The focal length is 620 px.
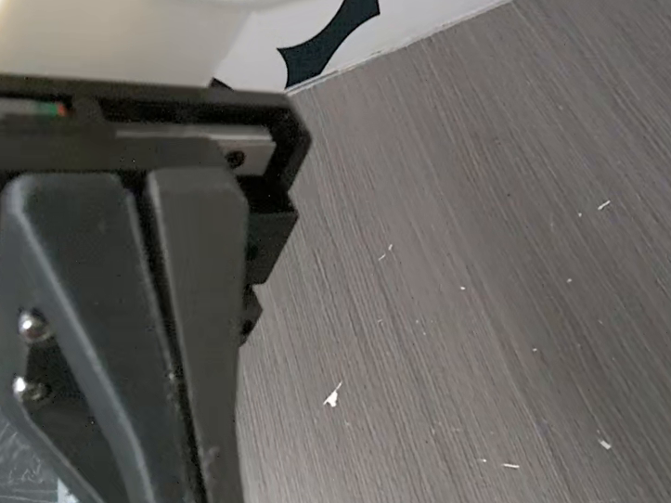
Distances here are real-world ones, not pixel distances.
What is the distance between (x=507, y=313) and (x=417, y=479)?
134 mm

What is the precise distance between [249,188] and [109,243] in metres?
0.056

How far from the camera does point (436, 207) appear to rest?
0.539m

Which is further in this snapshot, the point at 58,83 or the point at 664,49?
the point at 664,49

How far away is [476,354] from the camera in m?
0.461

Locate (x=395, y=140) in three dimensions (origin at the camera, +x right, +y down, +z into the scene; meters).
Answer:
(0.049, -0.090, 0.591)

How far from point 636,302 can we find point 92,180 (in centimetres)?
43.4

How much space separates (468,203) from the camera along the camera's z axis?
21.05 inches

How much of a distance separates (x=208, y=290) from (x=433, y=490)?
0.343 meters

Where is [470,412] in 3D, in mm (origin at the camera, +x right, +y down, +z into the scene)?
(89, 106, 437)

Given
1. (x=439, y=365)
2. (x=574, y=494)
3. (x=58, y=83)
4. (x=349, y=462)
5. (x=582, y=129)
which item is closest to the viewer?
(x=58, y=83)

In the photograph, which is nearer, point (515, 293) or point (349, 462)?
point (349, 462)

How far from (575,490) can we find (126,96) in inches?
14.64

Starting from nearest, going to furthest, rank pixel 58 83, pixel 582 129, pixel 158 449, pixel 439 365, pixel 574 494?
pixel 158 449 < pixel 58 83 < pixel 574 494 < pixel 439 365 < pixel 582 129

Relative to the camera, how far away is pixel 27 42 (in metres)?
0.110

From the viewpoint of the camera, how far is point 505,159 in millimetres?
552

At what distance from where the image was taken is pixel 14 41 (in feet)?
0.357

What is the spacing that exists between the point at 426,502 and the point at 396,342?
0.371 ft

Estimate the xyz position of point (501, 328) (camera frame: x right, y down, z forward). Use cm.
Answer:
(11.6, 5.5, 46.9)

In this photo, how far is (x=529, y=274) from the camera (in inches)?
19.22

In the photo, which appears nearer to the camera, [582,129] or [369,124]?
[582,129]

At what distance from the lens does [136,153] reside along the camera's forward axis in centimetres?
11.8

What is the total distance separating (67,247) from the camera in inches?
3.97
